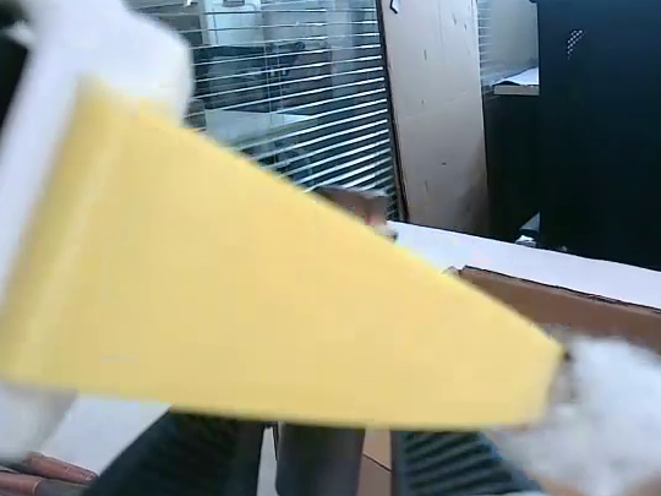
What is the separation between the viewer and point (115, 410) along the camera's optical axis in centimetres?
27.6

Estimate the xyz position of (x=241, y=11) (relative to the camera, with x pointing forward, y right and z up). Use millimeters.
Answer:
(1192, -187, 498)

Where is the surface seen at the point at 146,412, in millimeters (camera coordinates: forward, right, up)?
(276, -92, -82)

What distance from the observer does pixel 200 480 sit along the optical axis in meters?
0.086

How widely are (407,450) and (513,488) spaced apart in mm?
18

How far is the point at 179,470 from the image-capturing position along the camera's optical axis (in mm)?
88

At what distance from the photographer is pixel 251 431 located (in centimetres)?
10.2

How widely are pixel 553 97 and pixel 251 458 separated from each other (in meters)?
0.606

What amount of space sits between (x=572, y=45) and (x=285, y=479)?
22.79 inches

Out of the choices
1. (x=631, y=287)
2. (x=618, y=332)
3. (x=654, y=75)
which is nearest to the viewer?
(x=618, y=332)

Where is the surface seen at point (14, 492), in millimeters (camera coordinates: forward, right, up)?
(229, -131, -101)

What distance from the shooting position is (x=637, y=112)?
562 millimetres

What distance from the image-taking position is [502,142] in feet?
6.486

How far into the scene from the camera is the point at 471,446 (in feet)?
0.305

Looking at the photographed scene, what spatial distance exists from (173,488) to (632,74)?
60.4 centimetres

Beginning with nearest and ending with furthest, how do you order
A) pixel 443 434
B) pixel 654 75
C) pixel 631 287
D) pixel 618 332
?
pixel 443 434
pixel 618 332
pixel 631 287
pixel 654 75

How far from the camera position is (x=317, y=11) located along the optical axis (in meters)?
1.323

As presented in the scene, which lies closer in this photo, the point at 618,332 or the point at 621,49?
the point at 618,332

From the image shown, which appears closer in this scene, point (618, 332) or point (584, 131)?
point (618, 332)

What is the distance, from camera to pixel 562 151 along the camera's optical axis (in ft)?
2.074

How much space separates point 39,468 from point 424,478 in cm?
21.7

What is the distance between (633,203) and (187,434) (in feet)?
2.062

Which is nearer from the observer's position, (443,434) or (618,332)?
(443,434)
